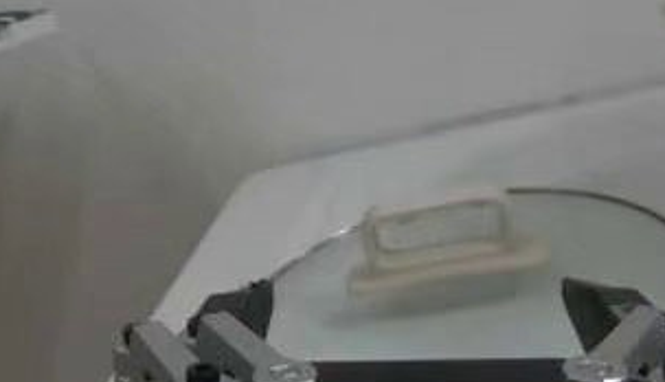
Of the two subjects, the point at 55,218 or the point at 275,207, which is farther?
the point at 55,218

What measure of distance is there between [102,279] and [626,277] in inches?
25.83

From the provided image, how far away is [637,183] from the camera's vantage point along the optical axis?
0.505 m

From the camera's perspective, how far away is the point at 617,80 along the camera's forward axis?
0.689 m

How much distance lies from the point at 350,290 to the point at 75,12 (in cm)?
49.9

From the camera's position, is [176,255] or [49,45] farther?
[176,255]

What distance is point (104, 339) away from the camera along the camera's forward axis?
0.922 m

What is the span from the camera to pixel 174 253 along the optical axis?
0.857m

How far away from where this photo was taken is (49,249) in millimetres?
887

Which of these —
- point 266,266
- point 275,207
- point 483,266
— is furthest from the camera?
point 275,207

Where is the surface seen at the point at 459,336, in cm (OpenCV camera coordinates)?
(7.1, 7.9, 40.1)

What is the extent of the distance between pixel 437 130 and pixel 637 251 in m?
0.337

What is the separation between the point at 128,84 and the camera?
78.6 centimetres

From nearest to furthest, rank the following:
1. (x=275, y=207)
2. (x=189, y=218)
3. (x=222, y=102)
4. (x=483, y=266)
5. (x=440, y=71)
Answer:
(x=483, y=266) → (x=275, y=207) → (x=440, y=71) → (x=222, y=102) → (x=189, y=218)

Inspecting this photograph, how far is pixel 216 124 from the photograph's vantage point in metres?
0.785

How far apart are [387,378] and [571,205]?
1.189 feet

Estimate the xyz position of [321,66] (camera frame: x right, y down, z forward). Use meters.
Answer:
(-0.010, -0.129, 0.740)

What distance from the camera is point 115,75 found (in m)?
0.785

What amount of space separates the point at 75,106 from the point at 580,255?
58.4cm

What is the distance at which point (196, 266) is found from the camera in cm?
59.0

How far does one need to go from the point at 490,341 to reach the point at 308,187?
1.064ft

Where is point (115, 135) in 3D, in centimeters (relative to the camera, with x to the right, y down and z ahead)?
(-23.9, -6.4, 81.2)

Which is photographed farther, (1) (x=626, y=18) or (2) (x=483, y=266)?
(1) (x=626, y=18)
